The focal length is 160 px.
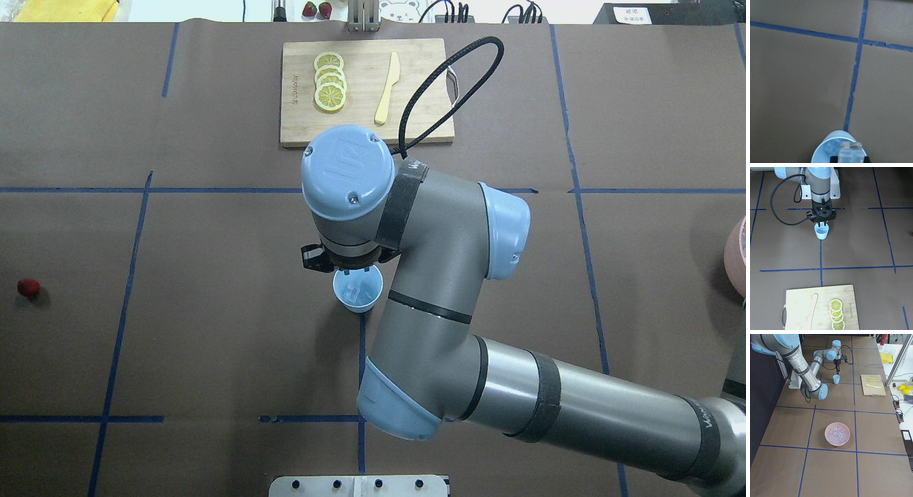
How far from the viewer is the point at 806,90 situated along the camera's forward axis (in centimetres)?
29.2

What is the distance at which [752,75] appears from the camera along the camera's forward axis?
0.298m

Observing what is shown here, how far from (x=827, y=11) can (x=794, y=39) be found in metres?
0.083

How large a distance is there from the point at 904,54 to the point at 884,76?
0.056 meters

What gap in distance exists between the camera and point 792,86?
29.4 cm

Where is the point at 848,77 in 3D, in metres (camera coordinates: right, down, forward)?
(0.031, -0.007, 0.291)

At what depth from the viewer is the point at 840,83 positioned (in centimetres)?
29.1

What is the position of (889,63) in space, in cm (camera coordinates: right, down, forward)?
(10.7, -3.3, 28.9)

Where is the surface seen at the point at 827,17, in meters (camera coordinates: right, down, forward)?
(-0.008, -0.122, 0.299)

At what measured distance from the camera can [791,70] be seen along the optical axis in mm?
296

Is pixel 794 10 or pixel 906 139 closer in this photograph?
pixel 906 139

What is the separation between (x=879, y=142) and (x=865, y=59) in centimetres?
15.4

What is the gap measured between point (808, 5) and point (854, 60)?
13.7cm

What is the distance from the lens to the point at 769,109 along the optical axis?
29.3 cm

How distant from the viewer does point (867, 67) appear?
0.290 m

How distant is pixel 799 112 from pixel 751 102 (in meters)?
0.090

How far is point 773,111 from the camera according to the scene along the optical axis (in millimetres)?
293

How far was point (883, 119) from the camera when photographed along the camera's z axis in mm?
284

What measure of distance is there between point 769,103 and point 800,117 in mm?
63
